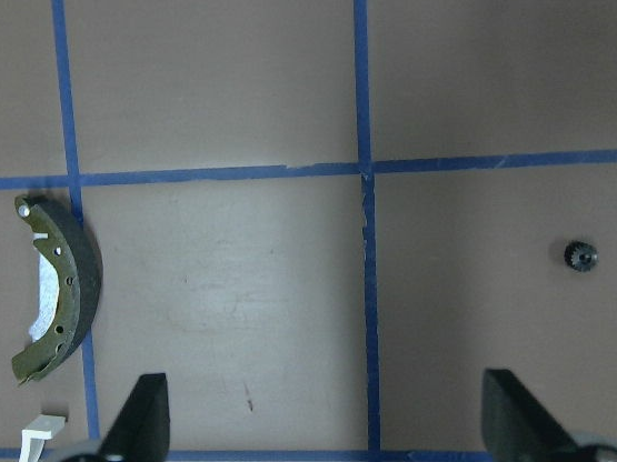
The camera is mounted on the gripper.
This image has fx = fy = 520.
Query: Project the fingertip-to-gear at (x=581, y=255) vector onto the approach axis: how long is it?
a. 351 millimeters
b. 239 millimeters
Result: b
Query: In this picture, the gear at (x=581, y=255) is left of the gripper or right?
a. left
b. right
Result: b
